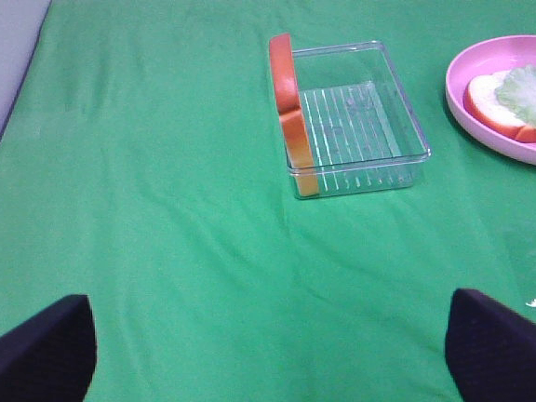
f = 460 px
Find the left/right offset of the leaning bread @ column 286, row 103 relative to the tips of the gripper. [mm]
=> right: 17 mm
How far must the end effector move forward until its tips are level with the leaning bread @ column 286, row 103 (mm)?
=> 281 mm
